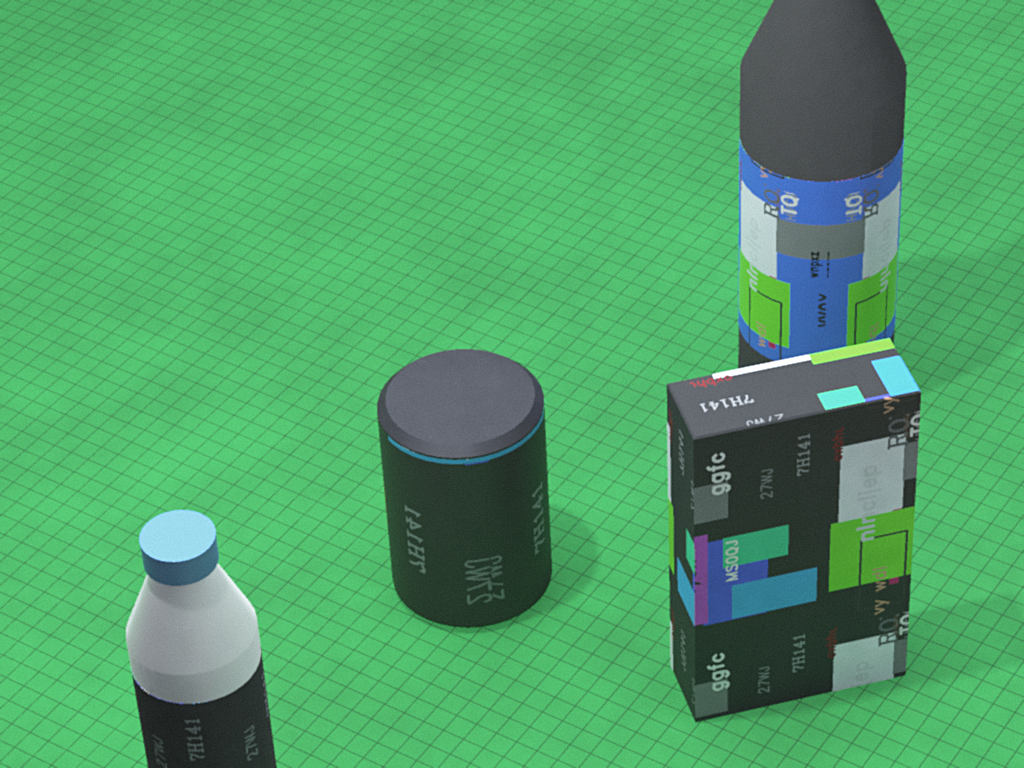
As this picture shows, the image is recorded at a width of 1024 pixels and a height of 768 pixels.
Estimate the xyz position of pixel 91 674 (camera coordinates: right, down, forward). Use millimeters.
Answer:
(-190, 131, 1383)

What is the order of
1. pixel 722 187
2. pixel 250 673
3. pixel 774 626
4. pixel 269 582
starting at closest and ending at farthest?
pixel 250 673, pixel 774 626, pixel 269 582, pixel 722 187

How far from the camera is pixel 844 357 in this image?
1.273m

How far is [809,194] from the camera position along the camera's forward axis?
1.399 metres

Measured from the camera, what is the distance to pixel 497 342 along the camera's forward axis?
1.554 m

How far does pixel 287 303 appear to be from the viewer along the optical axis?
5.203ft

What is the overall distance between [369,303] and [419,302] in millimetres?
26

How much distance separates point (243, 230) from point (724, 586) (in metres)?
0.446

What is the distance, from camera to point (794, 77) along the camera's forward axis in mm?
1370

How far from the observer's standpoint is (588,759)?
1330 mm

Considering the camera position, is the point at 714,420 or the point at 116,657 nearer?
the point at 714,420

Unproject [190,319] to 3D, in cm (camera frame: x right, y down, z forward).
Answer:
(-16.5, -3.3, 157.9)

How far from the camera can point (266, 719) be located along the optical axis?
4.148ft

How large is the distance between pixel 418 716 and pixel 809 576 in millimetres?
186

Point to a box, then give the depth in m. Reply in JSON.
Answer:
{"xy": [791, 527], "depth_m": 1.284}

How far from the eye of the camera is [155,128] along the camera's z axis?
5.621 feet

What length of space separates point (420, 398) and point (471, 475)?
0.045 metres

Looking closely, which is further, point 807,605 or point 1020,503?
point 1020,503
